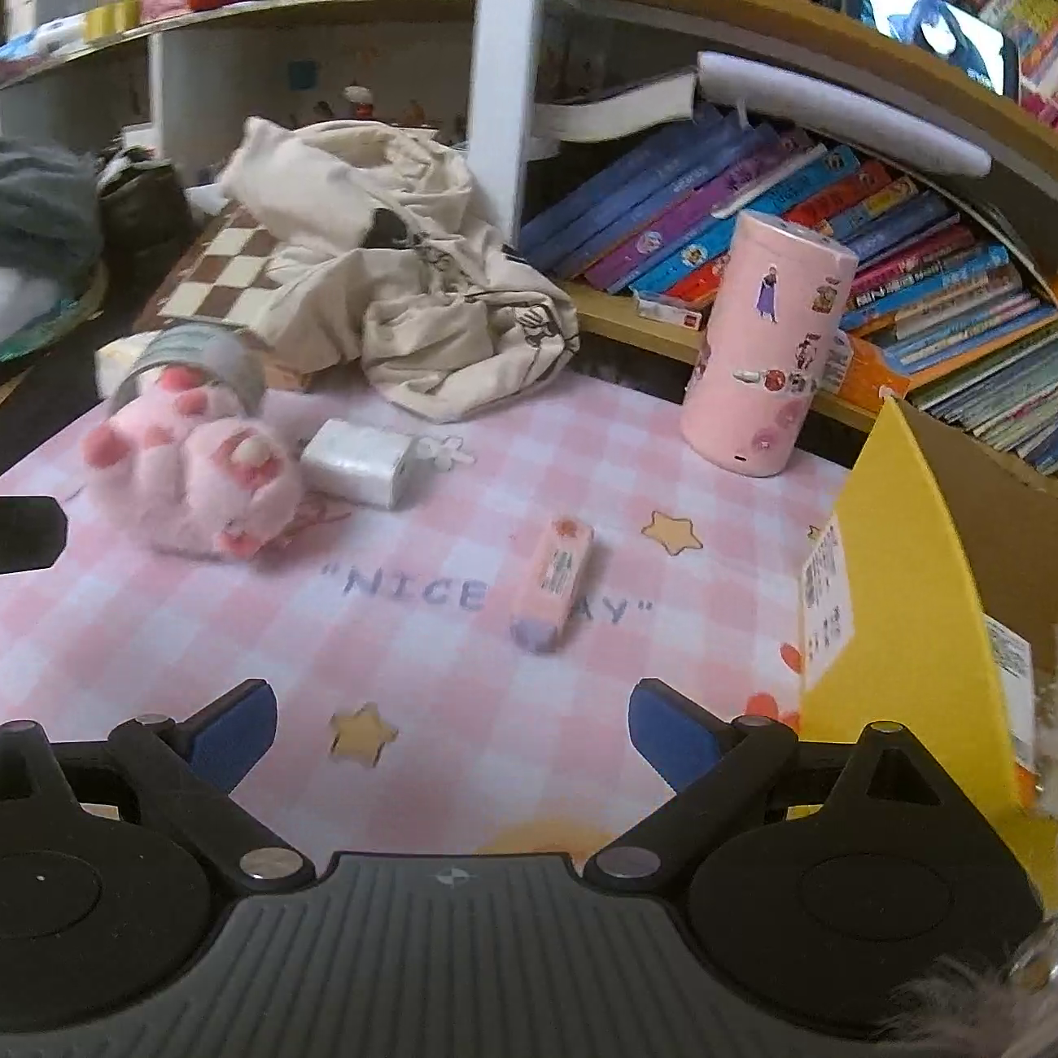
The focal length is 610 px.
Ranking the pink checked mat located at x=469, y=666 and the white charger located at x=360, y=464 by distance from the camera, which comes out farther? The white charger.
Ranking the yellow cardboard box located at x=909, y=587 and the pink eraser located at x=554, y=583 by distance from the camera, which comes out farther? The pink eraser.
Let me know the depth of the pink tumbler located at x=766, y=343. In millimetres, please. 311mm.
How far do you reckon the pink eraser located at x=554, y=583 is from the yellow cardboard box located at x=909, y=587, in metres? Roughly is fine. 0.15m.
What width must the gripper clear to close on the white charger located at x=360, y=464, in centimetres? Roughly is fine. 6cm.
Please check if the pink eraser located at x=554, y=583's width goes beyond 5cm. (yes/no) No.
